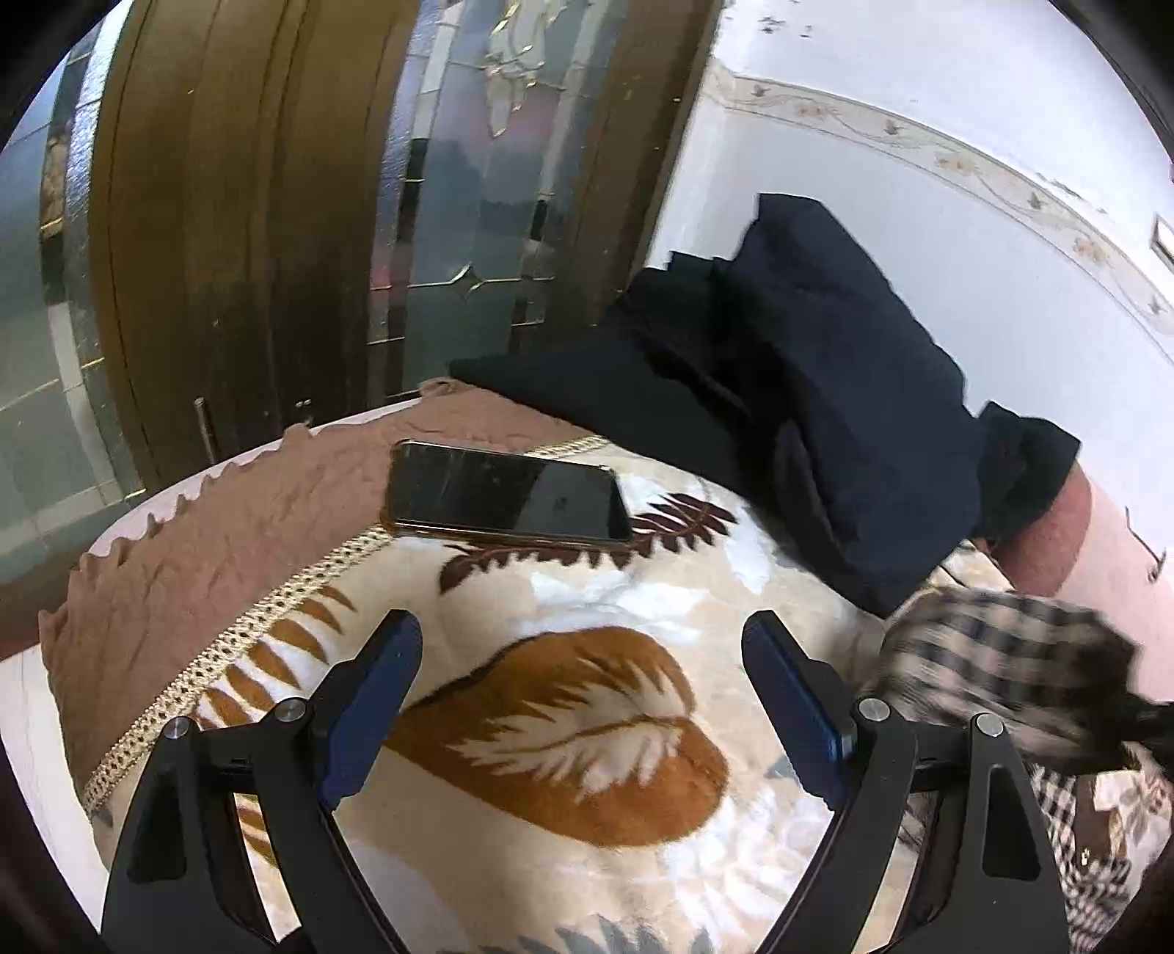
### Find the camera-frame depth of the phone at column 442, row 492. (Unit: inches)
10.6 inches.

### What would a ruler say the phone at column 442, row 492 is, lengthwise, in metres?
0.159 metres.

